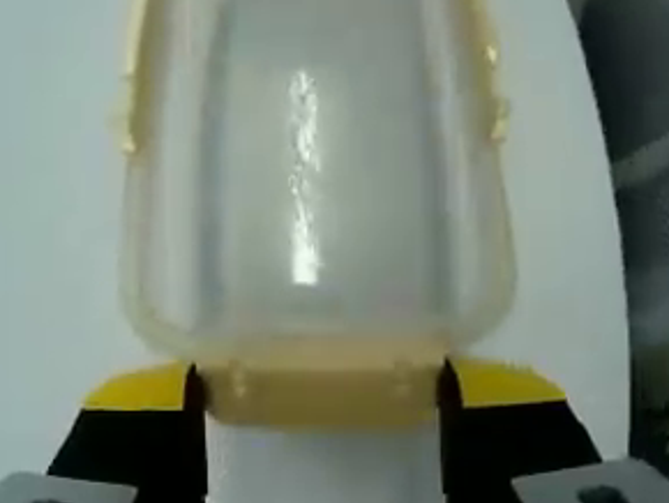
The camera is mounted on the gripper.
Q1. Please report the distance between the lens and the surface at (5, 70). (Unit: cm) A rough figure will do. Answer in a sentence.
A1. Along the camera's viewing axis, the surface at (5, 70) is 23 centimeters out.

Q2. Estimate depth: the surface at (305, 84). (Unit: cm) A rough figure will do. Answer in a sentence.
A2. In camera coordinates, the surface at (305, 84) has a depth of 19 centimeters.

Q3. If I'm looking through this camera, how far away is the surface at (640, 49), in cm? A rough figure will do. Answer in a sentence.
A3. From the viewpoint of this photo, the surface at (640, 49) is 24 centimeters away.

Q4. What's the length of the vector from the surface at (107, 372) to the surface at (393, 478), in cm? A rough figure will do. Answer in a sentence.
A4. The segment joining the surface at (107, 372) and the surface at (393, 478) has a length of 14 centimeters.

